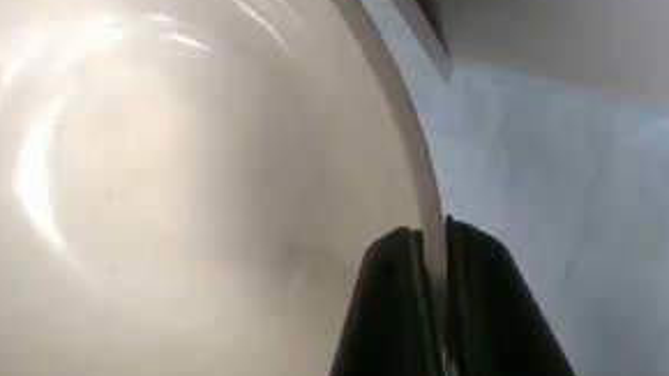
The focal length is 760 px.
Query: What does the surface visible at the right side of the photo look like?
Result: It is a pale, bluish-grey surface with faint mottling.
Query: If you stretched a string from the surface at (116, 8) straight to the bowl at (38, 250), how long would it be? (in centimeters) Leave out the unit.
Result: 6.2
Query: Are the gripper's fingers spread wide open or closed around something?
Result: The gripper's fingers are closed around the rim of the pale, round object.
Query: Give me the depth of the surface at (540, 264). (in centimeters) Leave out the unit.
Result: 65.9
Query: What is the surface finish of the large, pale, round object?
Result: It has a smooth, glossy finish with bright reflections.
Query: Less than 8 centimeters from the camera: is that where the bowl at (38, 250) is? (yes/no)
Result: No
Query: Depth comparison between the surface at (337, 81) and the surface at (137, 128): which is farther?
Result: surface at (137, 128)
